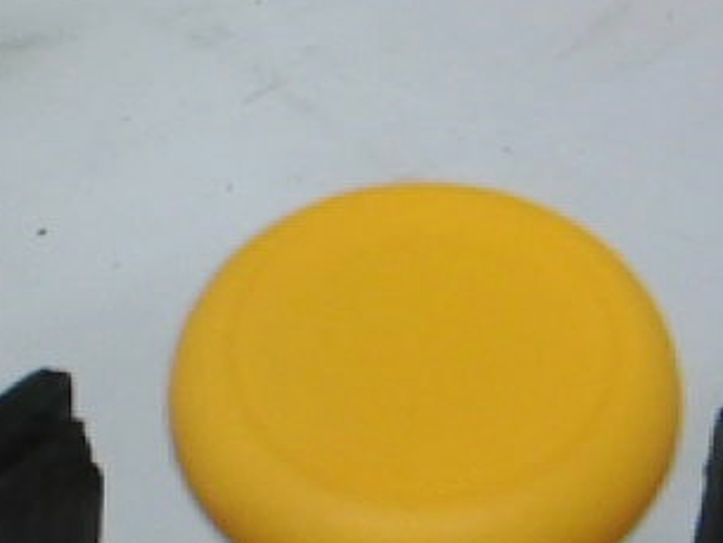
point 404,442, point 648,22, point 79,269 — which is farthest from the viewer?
point 648,22

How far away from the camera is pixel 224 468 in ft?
0.268

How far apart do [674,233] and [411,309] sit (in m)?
0.123

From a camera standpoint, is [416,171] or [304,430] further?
[416,171]

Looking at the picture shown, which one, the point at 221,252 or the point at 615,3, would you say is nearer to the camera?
the point at 221,252

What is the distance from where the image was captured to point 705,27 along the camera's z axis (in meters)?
0.245

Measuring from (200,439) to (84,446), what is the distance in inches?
1.27

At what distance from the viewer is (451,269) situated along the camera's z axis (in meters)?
0.093

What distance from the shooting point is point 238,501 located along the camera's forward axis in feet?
0.264

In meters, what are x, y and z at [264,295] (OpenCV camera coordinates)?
(-0.008, 0.002, 0.091)

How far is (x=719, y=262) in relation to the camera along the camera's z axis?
7.72 inches

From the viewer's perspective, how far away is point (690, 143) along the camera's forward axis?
0.717 ft

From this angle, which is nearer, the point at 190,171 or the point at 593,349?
the point at 593,349

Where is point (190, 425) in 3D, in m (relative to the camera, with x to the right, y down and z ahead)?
(-0.012, 0.011, 0.085)

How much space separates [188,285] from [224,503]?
4.58 inches

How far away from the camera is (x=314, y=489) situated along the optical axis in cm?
7.9

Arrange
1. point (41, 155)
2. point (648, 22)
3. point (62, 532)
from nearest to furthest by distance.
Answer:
point (62, 532) → point (41, 155) → point (648, 22)

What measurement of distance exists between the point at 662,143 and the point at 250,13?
9.5cm

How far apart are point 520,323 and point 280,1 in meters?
0.183

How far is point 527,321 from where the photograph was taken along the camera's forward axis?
0.291 feet

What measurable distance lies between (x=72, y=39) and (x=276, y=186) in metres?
0.066

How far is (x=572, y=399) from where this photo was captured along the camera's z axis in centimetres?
8.4

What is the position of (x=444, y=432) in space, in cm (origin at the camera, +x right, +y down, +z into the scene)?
(0.6, 1.1, 8.2)
